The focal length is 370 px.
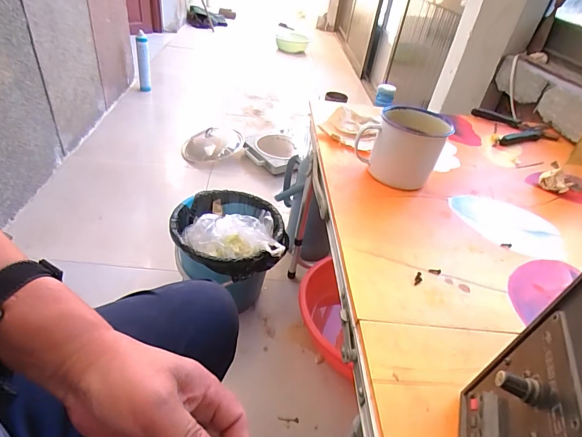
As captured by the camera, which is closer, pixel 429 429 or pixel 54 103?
pixel 429 429

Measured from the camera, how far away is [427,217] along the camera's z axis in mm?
528

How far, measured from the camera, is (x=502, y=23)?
36.31 inches

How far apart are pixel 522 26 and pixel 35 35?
1.48m

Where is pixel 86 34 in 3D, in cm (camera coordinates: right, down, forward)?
(-96.1, -86.5, 165.8)

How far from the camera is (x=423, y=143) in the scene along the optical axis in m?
0.54

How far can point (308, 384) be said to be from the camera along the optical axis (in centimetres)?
88.1

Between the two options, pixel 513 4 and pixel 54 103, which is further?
pixel 54 103

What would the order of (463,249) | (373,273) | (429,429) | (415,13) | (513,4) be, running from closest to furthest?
(429,429) → (373,273) → (463,249) → (513,4) → (415,13)

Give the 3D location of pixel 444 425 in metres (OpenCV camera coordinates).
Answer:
(0.125, 0.170, 0.316)

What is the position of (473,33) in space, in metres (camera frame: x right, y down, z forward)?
(0.442, -0.452, 0.946)

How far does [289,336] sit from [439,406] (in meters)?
0.67

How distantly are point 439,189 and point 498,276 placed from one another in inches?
6.77

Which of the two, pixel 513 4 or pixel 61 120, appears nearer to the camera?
pixel 513 4

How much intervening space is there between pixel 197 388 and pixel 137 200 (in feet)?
4.00

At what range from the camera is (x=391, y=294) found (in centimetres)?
41.2

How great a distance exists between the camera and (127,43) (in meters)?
2.05

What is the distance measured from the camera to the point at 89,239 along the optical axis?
1210 millimetres

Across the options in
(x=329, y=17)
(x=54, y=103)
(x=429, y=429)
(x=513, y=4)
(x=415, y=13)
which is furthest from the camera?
(x=329, y=17)

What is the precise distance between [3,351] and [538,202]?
0.71 meters

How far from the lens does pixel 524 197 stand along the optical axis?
2.033 ft

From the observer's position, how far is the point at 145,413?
22.4 centimetres

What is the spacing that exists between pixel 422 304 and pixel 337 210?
0.570 ft
